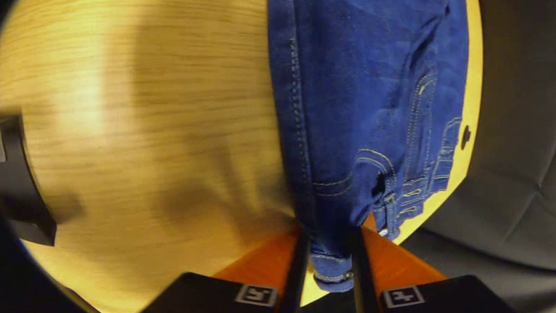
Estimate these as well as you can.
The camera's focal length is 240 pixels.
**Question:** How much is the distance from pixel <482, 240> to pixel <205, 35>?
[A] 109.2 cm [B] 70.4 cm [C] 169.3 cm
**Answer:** B

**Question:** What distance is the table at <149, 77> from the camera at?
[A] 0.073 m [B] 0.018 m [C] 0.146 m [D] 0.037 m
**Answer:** A

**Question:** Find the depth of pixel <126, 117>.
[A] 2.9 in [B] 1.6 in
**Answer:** A

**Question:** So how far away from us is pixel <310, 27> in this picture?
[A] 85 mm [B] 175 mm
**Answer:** A

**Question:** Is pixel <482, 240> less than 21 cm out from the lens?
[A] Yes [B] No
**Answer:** B

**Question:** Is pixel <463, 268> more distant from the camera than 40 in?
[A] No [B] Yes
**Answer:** A

